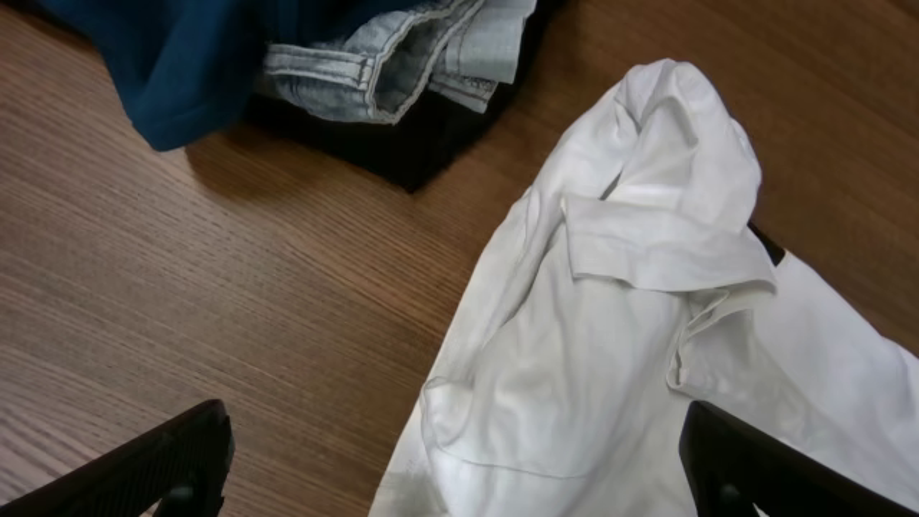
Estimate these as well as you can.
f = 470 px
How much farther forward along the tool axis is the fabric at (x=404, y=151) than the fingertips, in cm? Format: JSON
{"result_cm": 16.5}
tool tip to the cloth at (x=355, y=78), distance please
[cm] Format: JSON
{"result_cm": 13.6}
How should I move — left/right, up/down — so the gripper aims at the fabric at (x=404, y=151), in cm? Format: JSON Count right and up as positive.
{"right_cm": -2.8, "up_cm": 1.8}
